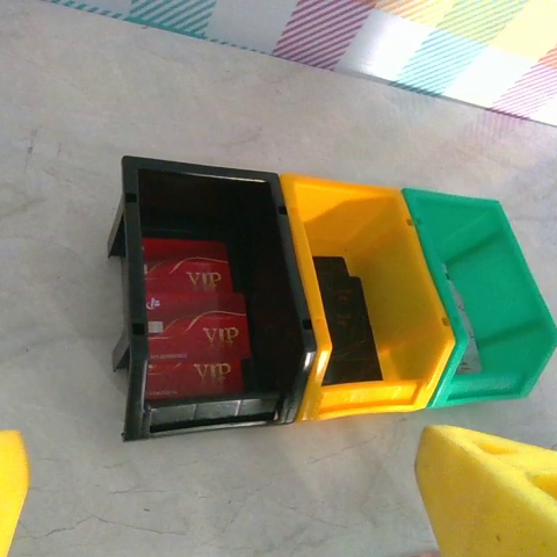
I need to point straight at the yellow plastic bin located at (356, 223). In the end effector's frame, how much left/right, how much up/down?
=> 5.0 inches right, then 2.5 inches down
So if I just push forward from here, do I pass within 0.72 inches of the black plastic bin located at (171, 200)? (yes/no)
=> no
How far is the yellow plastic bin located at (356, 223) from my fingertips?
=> about 14.1 inches
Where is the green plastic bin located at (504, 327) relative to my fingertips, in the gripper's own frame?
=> 10.6 inches right, then 6.0 inches down, then 11.5 inches forward
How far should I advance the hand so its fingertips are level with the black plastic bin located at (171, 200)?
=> about 10.6 inches
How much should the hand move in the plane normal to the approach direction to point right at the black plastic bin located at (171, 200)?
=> 1.4 inches left, then 1.0 inches down
